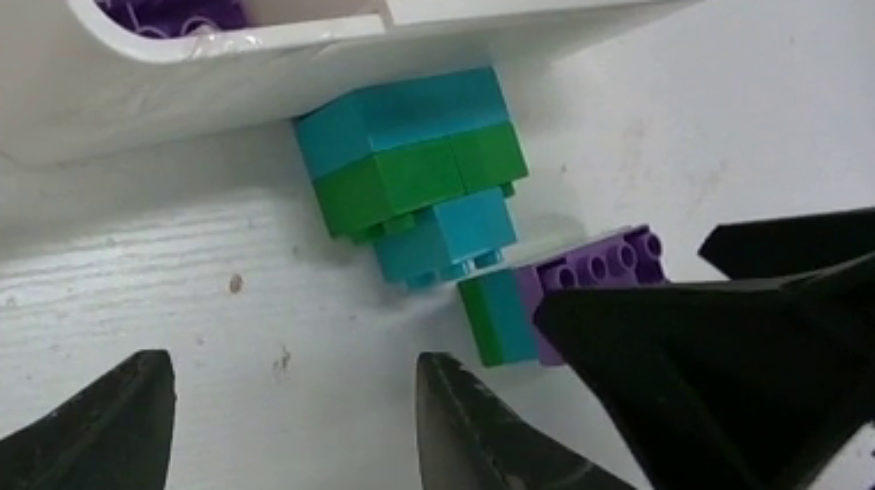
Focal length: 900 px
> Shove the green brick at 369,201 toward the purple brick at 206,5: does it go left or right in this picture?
left
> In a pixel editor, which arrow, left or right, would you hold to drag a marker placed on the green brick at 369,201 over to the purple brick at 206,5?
left
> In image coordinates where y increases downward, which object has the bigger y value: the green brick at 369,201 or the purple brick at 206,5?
the green brick
